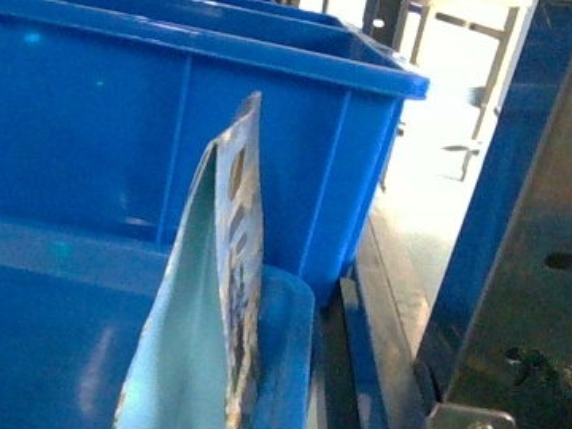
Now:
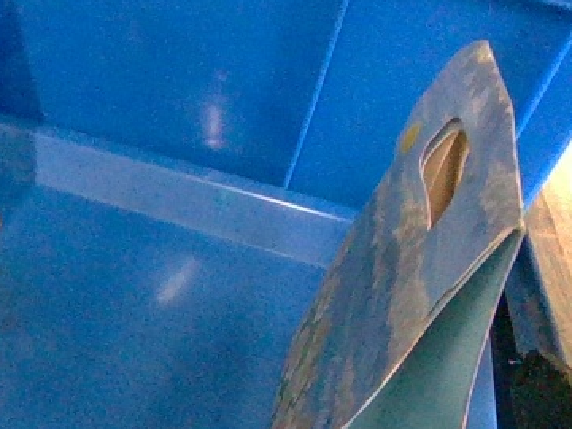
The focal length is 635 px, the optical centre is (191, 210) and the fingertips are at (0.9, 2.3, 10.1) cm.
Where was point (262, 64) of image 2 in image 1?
[132, 144]
